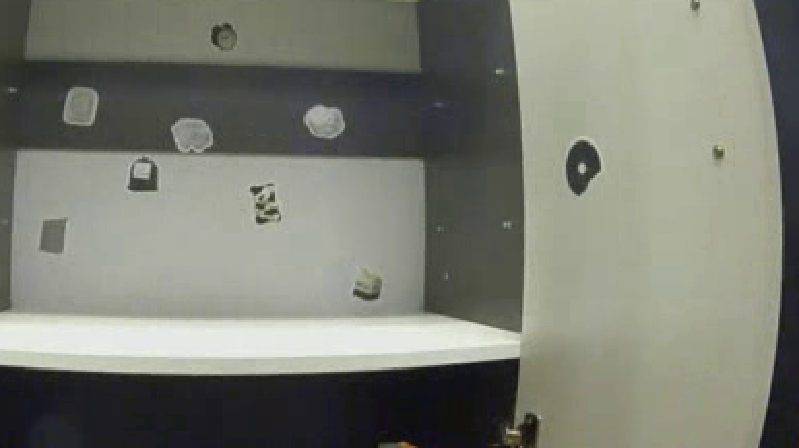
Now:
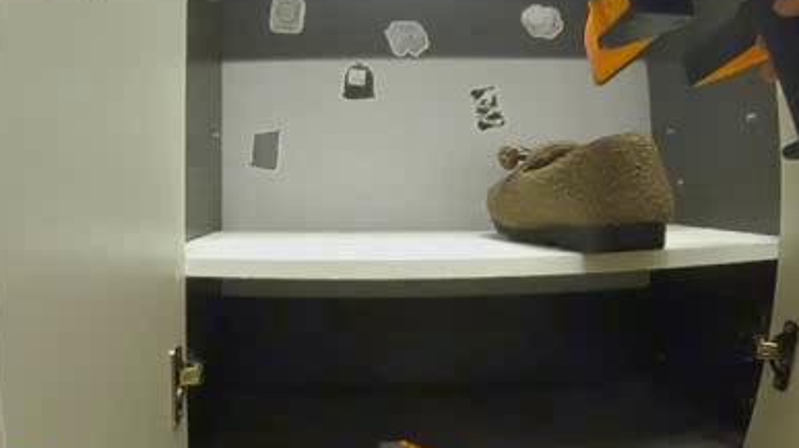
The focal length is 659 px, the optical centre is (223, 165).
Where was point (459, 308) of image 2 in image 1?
[227, 390]
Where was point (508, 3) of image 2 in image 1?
[293, 102]
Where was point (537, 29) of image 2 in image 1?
[319, 129]
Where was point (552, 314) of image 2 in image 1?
[319, 397]
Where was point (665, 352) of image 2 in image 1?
[433, 433]
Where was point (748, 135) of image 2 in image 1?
[503, 240]
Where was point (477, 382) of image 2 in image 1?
out of view
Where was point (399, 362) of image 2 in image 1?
[172, 438]
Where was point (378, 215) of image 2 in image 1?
[152, 300]
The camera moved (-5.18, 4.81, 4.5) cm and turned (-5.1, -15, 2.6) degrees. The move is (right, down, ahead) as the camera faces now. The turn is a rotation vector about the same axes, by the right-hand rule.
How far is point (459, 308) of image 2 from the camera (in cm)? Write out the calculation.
Match in image 1: (227, 390)
Lens distortion: too large to triangulate
Depth by eye ≈ 68.5 cm
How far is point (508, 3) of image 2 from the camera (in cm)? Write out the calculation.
Match in image 1: (293, 102)
Lens distortion: too large to triangulate
Depth by eye ≈ 69.8 cm
